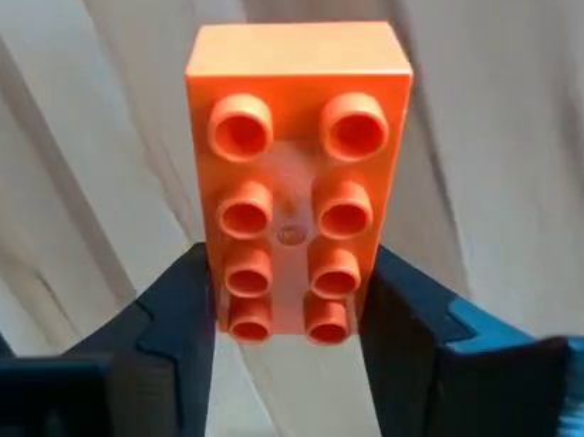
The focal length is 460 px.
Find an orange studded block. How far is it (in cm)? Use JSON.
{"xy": [299, 87], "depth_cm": 6.6}
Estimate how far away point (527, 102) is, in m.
0.132
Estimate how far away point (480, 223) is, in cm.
15.1
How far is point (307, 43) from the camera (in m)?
0.073
